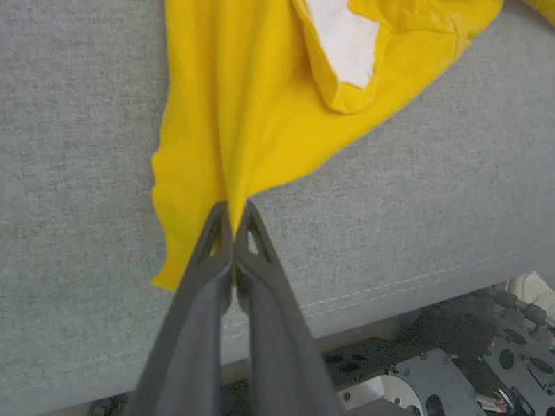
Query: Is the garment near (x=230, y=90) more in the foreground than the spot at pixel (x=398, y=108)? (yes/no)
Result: Yes
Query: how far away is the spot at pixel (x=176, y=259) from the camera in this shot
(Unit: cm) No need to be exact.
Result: 13 cm, roughly.
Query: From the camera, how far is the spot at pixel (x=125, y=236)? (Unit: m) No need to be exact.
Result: Maybe 0.13 m.
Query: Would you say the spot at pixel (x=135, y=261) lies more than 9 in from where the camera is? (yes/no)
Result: No
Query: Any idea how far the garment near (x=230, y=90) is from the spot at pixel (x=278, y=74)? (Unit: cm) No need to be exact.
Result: Approximately 2 cm.
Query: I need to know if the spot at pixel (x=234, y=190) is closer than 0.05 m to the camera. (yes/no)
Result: No
